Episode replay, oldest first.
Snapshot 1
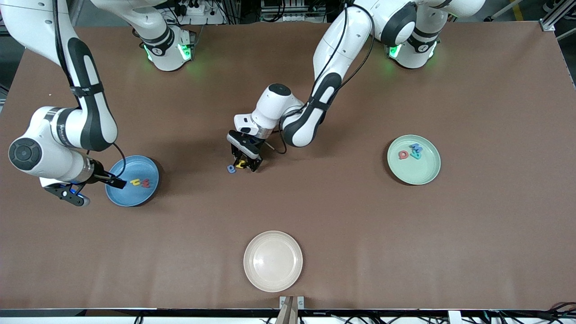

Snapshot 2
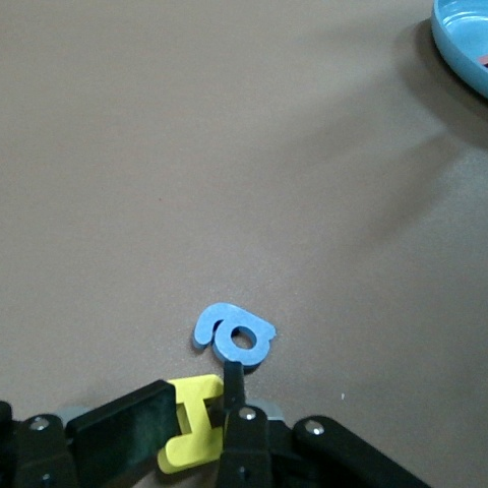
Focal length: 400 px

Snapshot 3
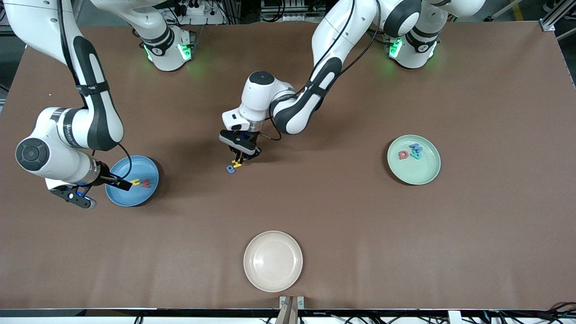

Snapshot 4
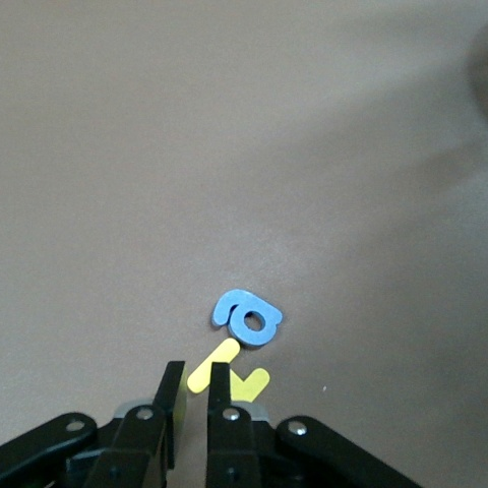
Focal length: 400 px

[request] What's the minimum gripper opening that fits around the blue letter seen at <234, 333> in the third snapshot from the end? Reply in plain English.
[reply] The width across the blue letter seen at <234, 333> in the third snapshot from the end works out to 0.033 m.
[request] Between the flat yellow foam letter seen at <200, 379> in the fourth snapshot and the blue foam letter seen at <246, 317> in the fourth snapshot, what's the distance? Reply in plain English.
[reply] The real-world distance between the flat yellow foam letter seen at <200, 379> in the fourth snapshot and the blue foam letter seen at <246, 317> in the fourth snapshot is approximately 0.039 m.
